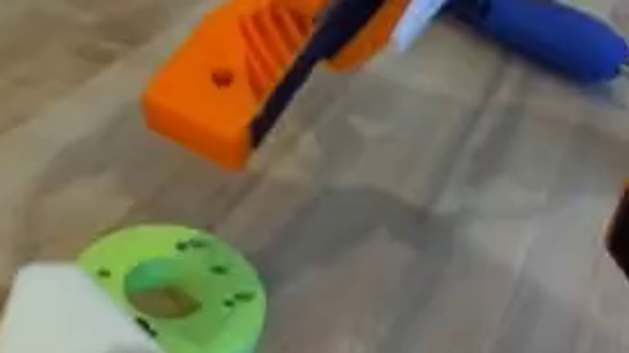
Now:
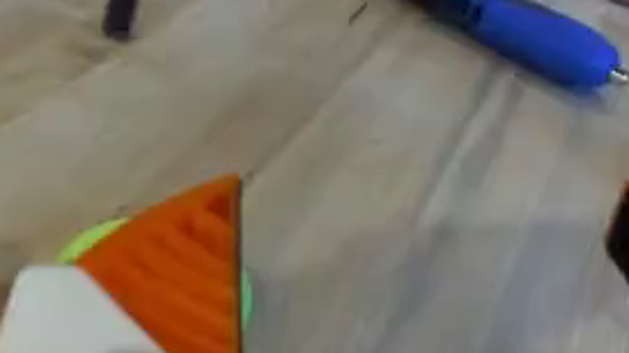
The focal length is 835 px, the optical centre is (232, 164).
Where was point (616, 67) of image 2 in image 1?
[625, 60]
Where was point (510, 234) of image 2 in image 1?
[520, 231]
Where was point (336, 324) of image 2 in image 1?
[346, 323]
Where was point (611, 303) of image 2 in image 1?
[620, 300]
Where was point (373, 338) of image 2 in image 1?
[383, 336]
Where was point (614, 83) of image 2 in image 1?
[624, 76]
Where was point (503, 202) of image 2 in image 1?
[513, 198]
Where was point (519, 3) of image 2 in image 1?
out of view
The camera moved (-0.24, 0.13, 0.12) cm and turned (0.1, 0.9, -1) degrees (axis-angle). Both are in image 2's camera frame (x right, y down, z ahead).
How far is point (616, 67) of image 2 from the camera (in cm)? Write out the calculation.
In image 1: (625, 60)
Lens distortion: small
Corrected for the turn = (625, 60) rotated by (-0.1, -0.9, 1) degrees = (611, 69)
Parallax in x = 611 - 616 = -5 px, too small to triangulate
Estimated depth ~ 62.6 cm
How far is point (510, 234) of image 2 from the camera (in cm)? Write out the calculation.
In image 1: (520, 231)
Lens distortion: small
Corrected for the turn = (520, 231) rotated by (-0.1, -0.9, 1) degrees = (504, 237)
Parallax in x = 504 - 510 = -6 px, too small to triangulate
Estimated depth ~ 47.2 cm
